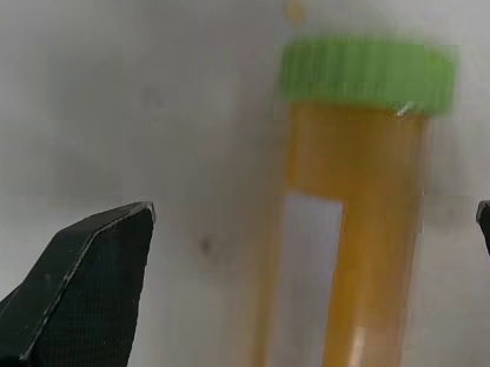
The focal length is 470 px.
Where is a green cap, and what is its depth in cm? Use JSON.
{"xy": [361, 71], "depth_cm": 8.6}
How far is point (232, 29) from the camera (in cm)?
11.1
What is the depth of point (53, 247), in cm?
7.0
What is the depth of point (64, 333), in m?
0.062
